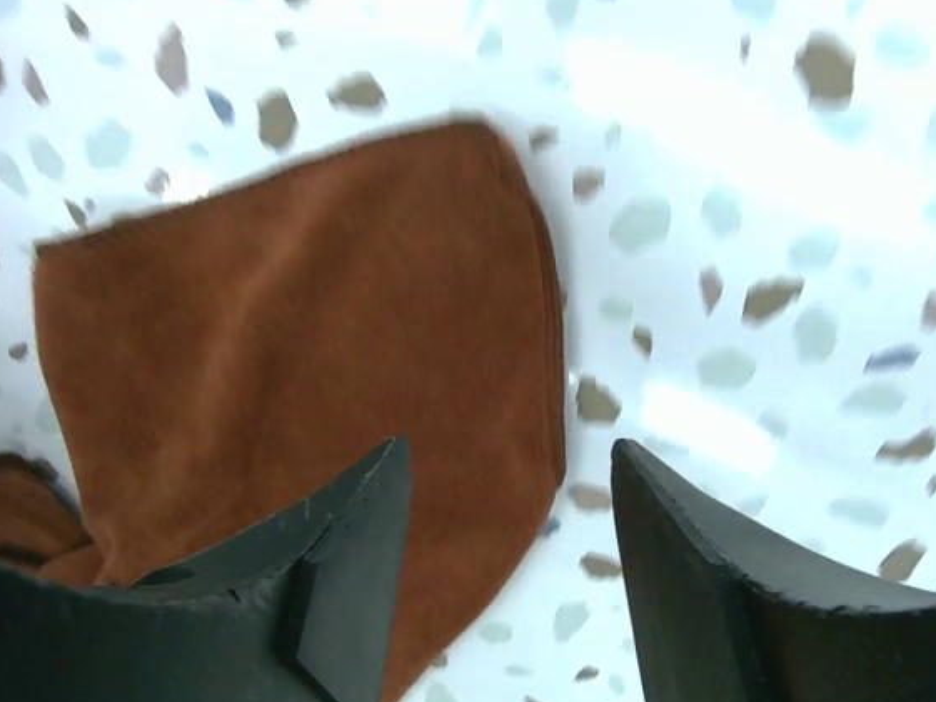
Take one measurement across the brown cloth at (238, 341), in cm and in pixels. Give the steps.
Physical size ≈ 21.2 cm
Endpoints: (36, 264), (563, 467)
Size in pixels = √((563 − 36)² + (467 − 264)²) = 565 px
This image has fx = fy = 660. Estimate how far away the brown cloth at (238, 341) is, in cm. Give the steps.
Depth = focal length × physical size / size in pixels = 660 × 21.2 / 565 = 24.8 cm
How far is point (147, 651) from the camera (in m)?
0.048
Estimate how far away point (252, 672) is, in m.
0.061
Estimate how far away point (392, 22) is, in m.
0.208
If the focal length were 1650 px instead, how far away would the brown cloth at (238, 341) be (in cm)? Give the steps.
Depth = focal length × physical size / size in pixels = 1650 × 21.2 / 565 = 61.9 cm
